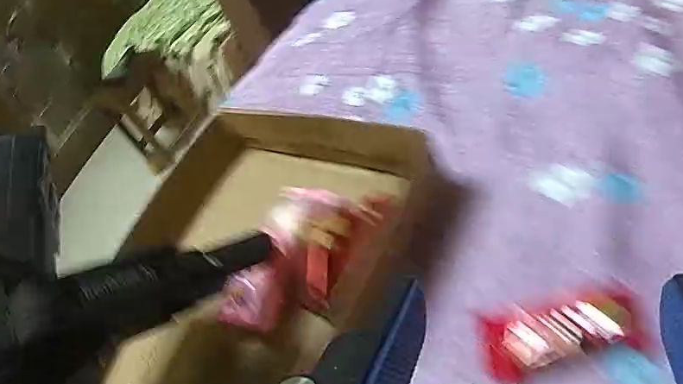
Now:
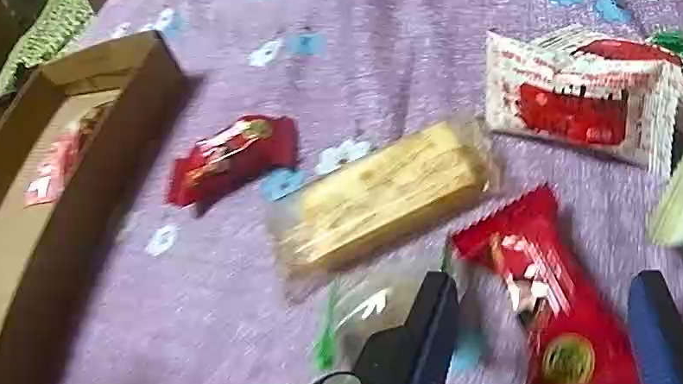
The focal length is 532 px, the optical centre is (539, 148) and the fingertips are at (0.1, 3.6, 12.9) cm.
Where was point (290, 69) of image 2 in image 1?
[612, 221]
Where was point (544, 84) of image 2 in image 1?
out of view
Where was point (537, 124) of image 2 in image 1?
out of view
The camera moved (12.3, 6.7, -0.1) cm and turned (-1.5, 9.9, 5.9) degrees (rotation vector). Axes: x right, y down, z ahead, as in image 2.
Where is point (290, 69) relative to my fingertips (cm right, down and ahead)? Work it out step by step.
In image 1: (612, 221)
Lens distortion: too large to triangulate
Depth ≈ 25.2 cm
Right of the camera ≈ -12.9 cm
Down from the camera ≈ -4.1 cm
Offset = (right, down, depth) − fingertips = (-12.9, -4.1, 25.2) − (0.1, 3.6, 12.9) = (-13.0, -7.7, 12.3) cm
Is that point where the fingertips would close? no
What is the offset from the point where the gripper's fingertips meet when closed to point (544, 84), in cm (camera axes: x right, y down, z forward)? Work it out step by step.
In image 1: out of view, so can't triangulate
Depth ≈ 17.2 cm
Right of the camera = (x − centre x) × depth ÷ focal length = (544 − 539) × 17.2 ÷ 532 = 0.2 cm
Down from the camera = (y − centre y) × depth ÷ focal length = (84 − 148) × 17.2 ÷ 532 = -2.1 cm
Offset = (right, down, depth) − fingertips = (0.2, -2.1, 17.2) − (0.1, 3.6, 12.9) = (0.1, -5.7, 4.3) cm
Is that point where the fingertips would close? no
